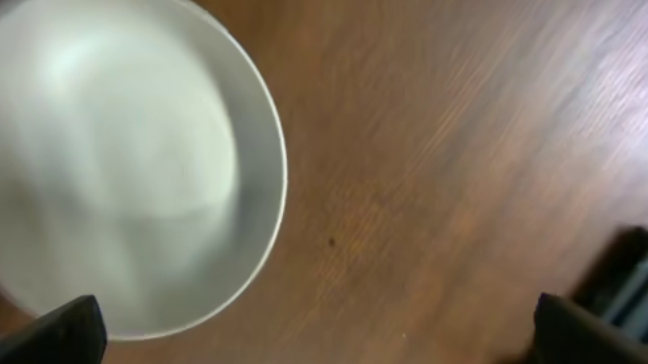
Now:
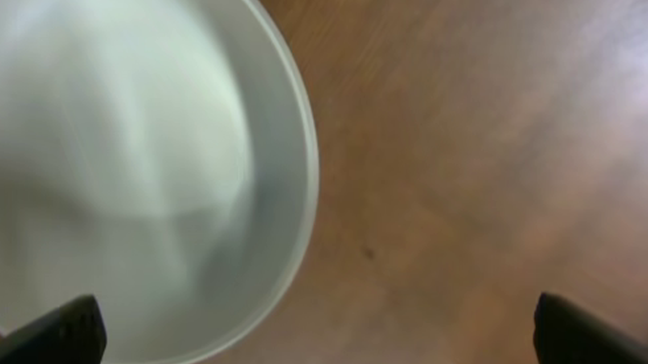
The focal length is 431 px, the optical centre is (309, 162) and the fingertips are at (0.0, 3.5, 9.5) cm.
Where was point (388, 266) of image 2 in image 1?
[346, 252]
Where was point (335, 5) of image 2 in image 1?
[300, 51]
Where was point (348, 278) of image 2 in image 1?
[315, 263]
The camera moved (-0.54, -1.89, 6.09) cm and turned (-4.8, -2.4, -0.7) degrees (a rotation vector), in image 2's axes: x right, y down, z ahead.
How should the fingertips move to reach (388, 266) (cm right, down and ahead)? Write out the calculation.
Same point in image 1: (346, 252)
Lens distortion: small
With the camera's turn undone = (346, 252) rotated by (4.8, 2.4, 0.7) degrees = (363, 216)
Parallax in y = 216 - 266 = -50 px
Pixels from centre = 216 - 162 = 54 px
Depth = (focal length * move down - pixels from centre * move ahead) / parallax = (431 * (-1.89) - 54 * 6.09) / (-50) = (-814.59 - 328.86) / (-50) = -1143.45 / (-50) = 22.9 cm
Right of the camera = (x - centre x) * depth / focal length = (388 - 309) * 22.9 / 431 = 4.2 cm
Down from the camera = (y - centre y) * depth / focal length = (266 - 162) * 22.9 / 431 = 5.5 cm
From the fingertips = (right, down, depth) - fingertips = (4.2, 5.5, 22.9) - (0.0, 3.5, 9.5) = (4.2, 2.0, 13.4) cm
Between the fingers? no
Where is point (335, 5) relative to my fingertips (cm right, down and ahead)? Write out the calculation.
Same point in image 1: (300, 51)
Lens distortion: small
With the camera's turn undone = (300, 51) rotated by (4.8, 2.4, 0.7) degrees = (320, 12)
Parallax in x = 320 - 335 = -15 px
Pixels from centre = 320 - 309 = 11 px
Depth = (focal length * move right - pixels from centre * move ahead) / parallax = (431 * (-0.54) - 11 * 6.09) / (-15) = (-232.74 - 66.99) / (-15) = -299.73 / (-15) = 20.0 cm
Right of the camera = (x - centre x) * depth / focal length = (335 - 309) * 20.0 / 431 = 1.2 cm
Down from the camera = (y - centre y) * depth / focal length = (5 - 162) * 20.0 / 431 = -7.3 cm
From the fingertips = (right, down, depth) - fingertips = (1.2, -7.3, 20.0) - (0.0, 3.5, 9.5) = (1.2, -10.8, 10.5) cm
Between the fingers? no
